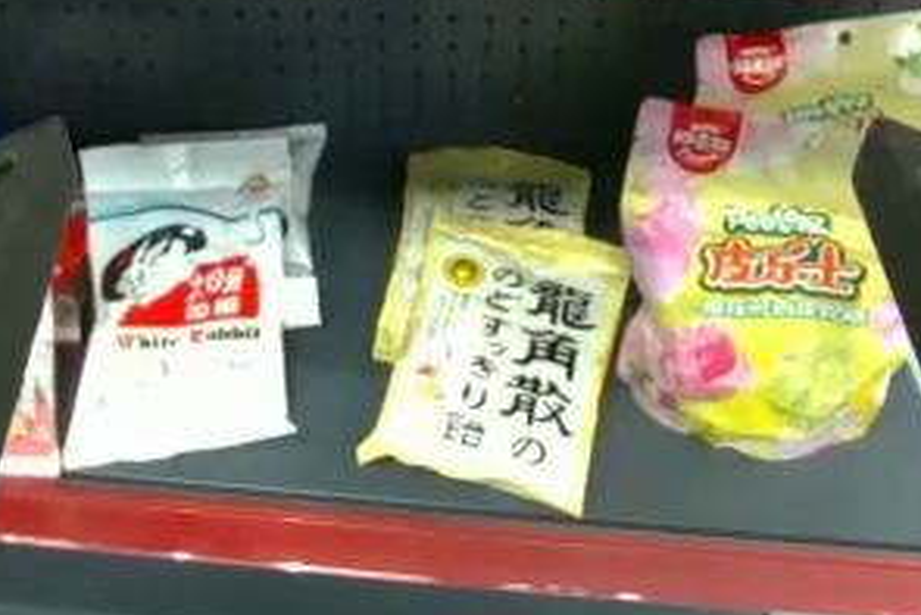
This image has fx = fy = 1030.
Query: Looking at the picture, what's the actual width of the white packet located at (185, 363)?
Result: Roughly 12 centimeters
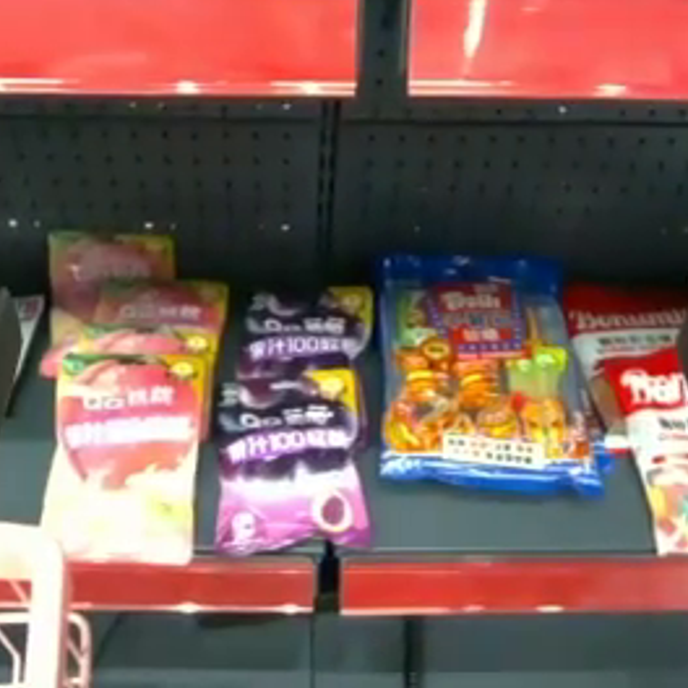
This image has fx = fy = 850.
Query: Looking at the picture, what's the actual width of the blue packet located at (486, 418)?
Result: Roughly 15 centimeters
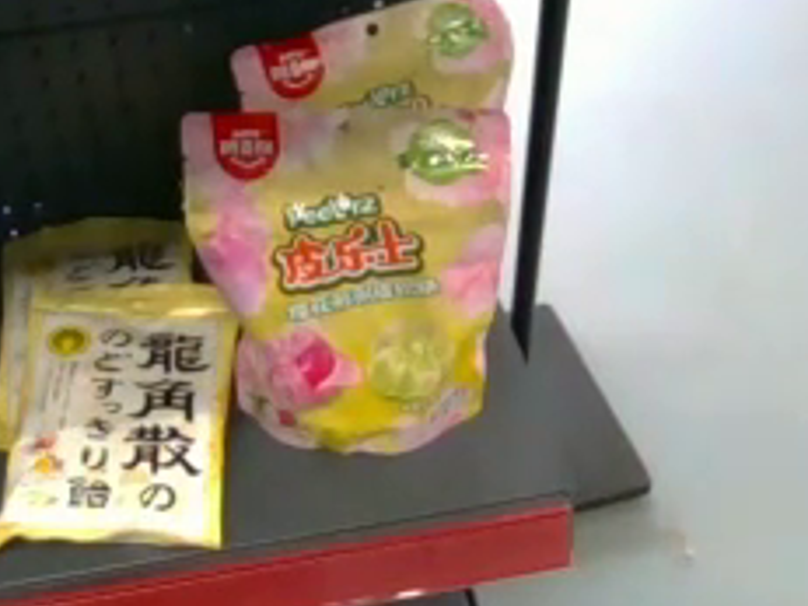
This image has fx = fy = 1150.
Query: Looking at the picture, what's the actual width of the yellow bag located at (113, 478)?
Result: Roughly 12 centimeters
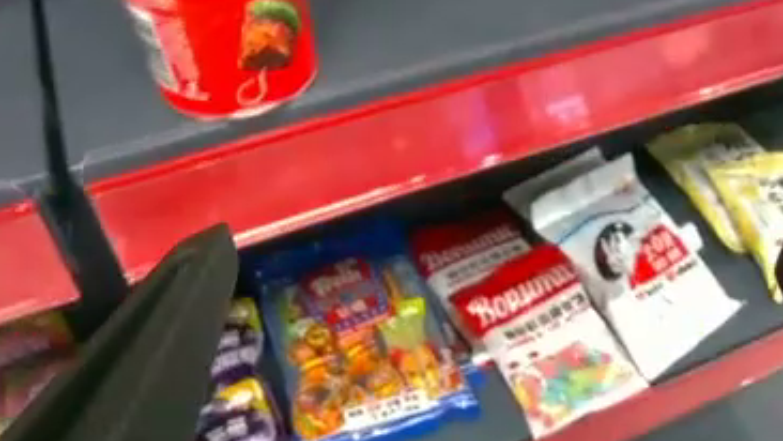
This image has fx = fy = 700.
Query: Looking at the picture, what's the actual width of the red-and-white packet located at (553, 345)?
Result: Roughly 11 centimeters
